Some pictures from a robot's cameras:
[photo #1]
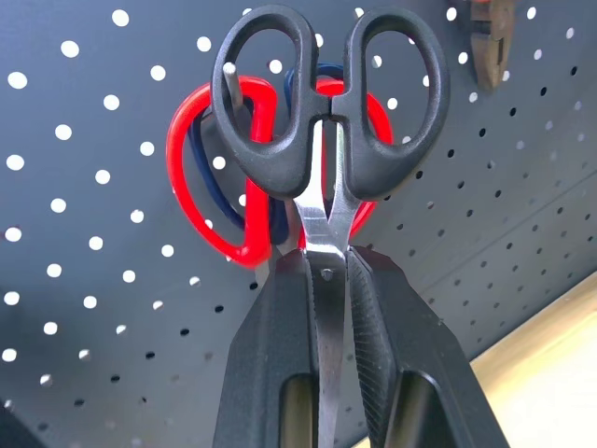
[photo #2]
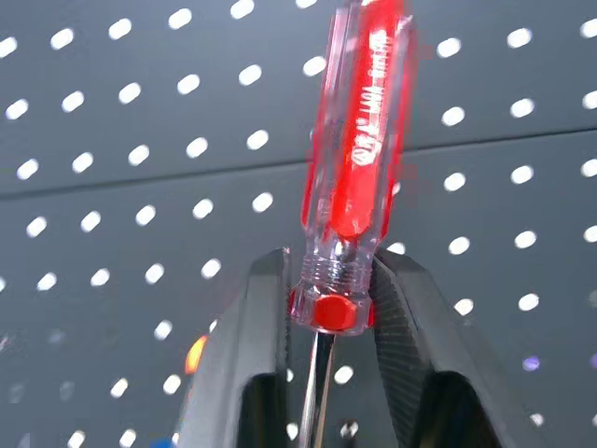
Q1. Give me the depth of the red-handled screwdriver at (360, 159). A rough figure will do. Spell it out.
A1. eighty-nine millimetres

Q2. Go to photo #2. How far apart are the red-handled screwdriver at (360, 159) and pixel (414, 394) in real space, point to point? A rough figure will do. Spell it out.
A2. fifty-three millimetres

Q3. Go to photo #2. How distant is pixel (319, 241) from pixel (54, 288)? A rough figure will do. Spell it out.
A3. one hundred thirty-one millimetres

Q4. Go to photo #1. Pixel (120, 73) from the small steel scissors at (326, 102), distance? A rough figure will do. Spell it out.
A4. one hundred millimetres

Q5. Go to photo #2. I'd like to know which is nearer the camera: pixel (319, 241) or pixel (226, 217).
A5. pixel (319, 241)

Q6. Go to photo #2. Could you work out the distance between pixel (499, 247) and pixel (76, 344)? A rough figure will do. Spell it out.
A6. one hundred seventy-eight millimetres

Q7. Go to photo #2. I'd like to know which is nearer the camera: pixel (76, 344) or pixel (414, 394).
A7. pixel (414, 394)

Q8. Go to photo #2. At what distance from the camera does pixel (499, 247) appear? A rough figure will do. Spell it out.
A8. one hundred thirty-nine millimetres

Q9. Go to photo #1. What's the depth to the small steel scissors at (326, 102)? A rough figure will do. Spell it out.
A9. ninety-one millimetres

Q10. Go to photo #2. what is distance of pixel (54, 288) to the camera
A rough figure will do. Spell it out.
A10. one hundred fifty-seven millimetres

